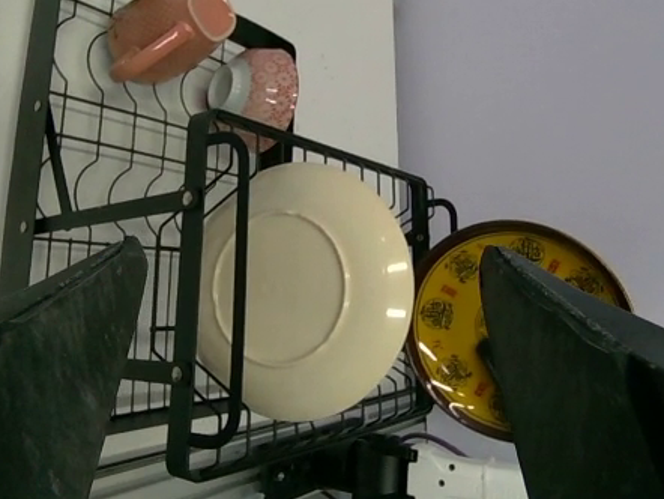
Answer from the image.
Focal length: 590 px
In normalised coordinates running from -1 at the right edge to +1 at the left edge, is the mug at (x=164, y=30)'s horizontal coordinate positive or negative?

positive

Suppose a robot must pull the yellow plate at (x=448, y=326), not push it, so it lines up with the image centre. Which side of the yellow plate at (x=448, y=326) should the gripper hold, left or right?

left

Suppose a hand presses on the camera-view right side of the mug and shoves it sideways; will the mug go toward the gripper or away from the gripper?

away from the gripper

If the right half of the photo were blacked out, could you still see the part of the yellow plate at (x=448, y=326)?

no

